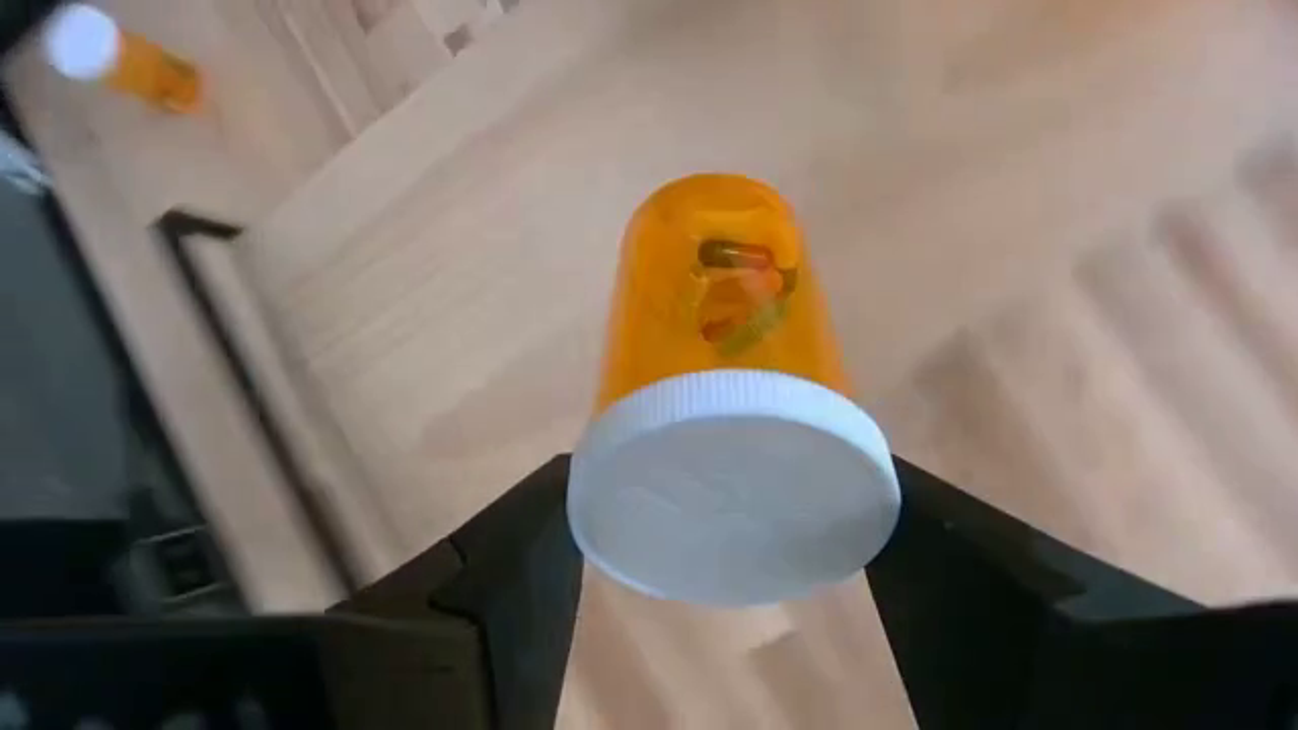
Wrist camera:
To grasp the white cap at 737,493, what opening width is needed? 42 mm
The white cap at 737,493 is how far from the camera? 83 mm
